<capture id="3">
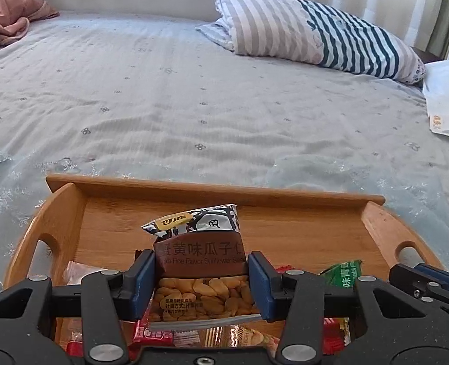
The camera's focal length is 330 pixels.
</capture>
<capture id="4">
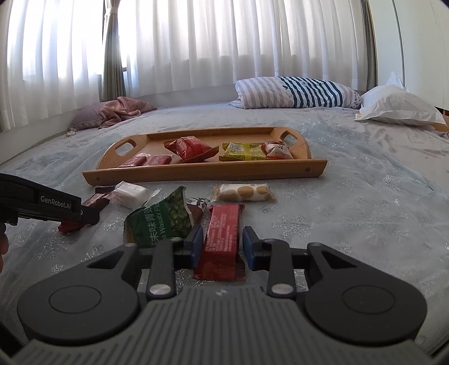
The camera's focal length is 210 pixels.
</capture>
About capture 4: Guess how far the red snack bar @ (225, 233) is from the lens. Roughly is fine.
About 14 cm.
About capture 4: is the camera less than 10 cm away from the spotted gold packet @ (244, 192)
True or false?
false
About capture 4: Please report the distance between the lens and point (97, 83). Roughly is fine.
Roughly 134 cm.
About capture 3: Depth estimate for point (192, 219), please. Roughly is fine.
Depth: 16 cm.
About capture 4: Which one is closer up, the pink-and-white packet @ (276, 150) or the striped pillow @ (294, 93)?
I'd say the pink-and-white packet.
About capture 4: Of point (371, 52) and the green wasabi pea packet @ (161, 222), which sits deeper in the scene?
That's point (371, 52).
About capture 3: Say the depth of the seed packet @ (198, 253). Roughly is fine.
Around 15 cm.
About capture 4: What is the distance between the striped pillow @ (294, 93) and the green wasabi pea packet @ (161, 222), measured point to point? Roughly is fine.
About 130 cm.
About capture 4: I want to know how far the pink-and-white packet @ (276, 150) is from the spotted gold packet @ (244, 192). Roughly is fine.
approx 11 cm
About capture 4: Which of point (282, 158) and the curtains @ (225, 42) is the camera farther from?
My answer is the curtains @ (225, 42).
